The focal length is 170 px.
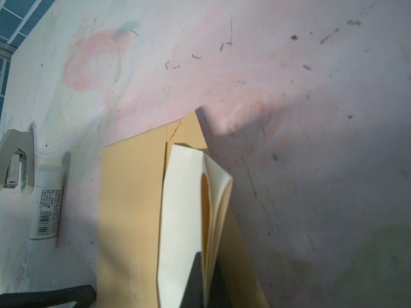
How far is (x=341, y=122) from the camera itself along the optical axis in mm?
86

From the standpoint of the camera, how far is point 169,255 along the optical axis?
0.116 meters

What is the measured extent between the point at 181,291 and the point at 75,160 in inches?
7.91

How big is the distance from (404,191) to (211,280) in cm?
8.7

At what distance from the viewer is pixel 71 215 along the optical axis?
0.203 metres

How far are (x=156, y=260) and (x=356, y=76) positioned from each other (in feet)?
0.517

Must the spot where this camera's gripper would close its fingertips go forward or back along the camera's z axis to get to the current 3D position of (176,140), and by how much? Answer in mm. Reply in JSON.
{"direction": "forward", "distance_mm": 41}

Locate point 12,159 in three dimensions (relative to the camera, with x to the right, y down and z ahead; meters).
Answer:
(-0.309, 0.008, 0.273)

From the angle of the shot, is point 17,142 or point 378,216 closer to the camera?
point 378,216

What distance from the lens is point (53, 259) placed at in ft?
0.690

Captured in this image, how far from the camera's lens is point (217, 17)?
0.136 m

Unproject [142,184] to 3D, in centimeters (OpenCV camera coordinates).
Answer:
(-5.3, 2.5, 14.4)

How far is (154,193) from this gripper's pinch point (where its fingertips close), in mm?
63

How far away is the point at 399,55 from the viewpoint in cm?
8.0

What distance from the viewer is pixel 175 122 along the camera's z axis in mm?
139

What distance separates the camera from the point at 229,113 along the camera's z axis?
117 millimetres

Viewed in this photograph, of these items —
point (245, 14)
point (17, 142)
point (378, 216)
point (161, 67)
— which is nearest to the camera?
point (378, 216)

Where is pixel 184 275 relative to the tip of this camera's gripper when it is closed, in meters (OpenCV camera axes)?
(-0.011, 0.017, 0.014)

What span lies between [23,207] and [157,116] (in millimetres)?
326

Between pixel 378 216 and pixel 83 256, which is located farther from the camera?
pixel 83 256

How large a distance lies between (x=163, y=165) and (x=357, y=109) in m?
0.120

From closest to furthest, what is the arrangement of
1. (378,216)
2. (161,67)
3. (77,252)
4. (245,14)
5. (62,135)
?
(378,216) < (245,14) < (161,67) < (77,252) < (62,135)

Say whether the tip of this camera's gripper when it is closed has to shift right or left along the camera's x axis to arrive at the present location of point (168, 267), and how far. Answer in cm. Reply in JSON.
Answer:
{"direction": "left", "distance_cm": 2.3}

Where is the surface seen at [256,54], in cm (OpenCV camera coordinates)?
(3.3, -6.0, 11.5)

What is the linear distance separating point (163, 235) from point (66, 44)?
342 millimetres

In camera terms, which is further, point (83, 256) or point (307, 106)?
point (83, 256)

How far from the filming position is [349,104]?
0.086 m
